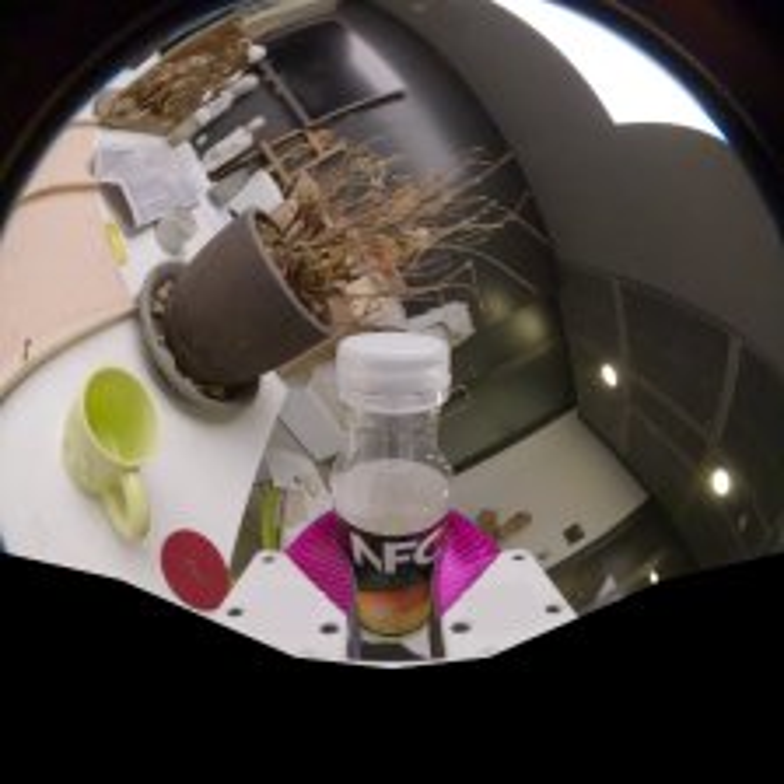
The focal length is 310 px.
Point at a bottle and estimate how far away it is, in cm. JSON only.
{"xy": [393, 474], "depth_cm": 9.2}
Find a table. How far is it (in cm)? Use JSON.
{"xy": [225, 470], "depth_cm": 35.7}
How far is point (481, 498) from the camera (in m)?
3.480
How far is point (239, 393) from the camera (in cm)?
43.7
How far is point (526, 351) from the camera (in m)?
3.156
